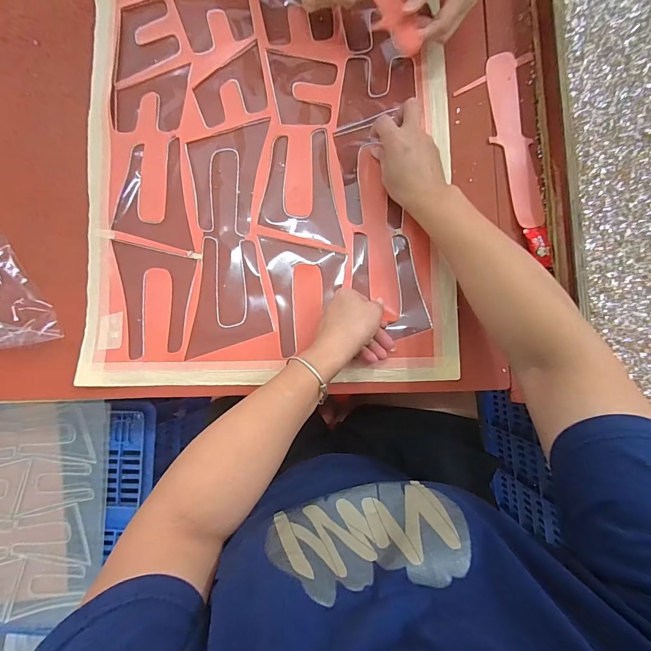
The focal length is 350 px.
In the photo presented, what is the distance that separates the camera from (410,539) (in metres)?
0.254

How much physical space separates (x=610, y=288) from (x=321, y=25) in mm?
503

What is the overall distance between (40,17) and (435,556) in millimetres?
812

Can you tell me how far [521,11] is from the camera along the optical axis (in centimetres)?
46.0

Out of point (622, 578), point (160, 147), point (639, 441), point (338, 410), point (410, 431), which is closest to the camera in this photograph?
point (622, 578)

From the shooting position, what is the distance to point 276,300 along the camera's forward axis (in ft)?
1.442

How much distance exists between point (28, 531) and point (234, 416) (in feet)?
2.519

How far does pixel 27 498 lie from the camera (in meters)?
0.725

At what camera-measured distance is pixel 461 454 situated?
542mm

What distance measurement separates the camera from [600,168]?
1.392ft

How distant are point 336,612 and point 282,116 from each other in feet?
1.707

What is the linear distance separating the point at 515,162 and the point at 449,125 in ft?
0.315

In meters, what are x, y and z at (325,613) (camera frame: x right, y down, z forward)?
(0.000, 0.175, 0.210)

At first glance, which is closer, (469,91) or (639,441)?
(639,441)

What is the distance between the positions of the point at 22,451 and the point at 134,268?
1.907 ft

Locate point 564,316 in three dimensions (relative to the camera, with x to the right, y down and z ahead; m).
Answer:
(0.201, -0.007, 0.291)

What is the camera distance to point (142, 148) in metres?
0.465

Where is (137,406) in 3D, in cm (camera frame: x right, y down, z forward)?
(-39.7, 17.1, 73.0)

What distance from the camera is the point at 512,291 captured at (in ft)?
1.062

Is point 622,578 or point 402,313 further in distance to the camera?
point 402,313

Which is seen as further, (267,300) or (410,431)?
(410,431)

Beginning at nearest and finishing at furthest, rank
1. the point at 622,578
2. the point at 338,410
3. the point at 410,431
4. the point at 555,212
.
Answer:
the point at 622,578, the point at 555,212, the point at 410,431, the point at 338,410

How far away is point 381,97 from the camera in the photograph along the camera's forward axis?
1.494 ft
